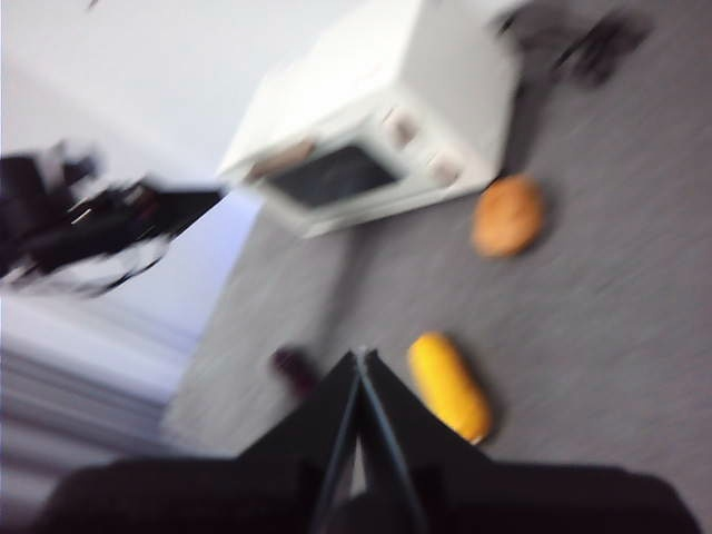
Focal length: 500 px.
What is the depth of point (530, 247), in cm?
53.0
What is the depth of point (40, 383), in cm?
143.9
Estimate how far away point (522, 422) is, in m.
0.443
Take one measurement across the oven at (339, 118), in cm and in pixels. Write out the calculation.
Physical size: about 42.3 cm
Opposite edges: (227, 149), (515, 71)
Size in the image = sqrt((515 - 227)^2 + (149 - 71)^2) = 298 px
